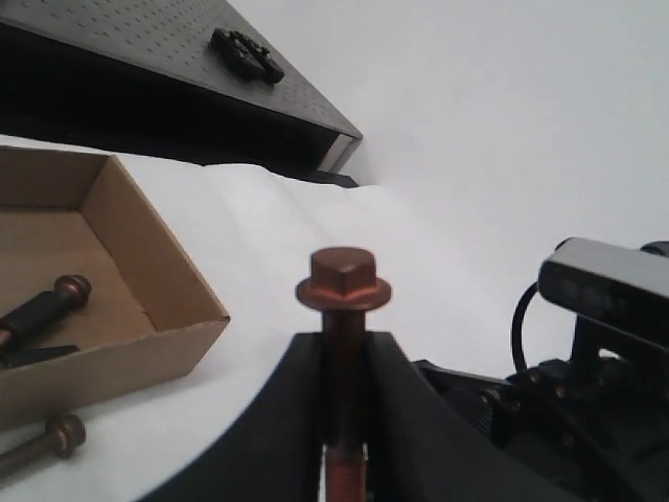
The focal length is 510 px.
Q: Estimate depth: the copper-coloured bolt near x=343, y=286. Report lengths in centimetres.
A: 10.0
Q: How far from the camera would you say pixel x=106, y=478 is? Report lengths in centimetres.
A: 23.8
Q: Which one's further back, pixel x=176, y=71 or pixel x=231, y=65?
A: pixel x=231, y=65
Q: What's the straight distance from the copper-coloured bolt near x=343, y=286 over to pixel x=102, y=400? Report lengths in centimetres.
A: 21.6
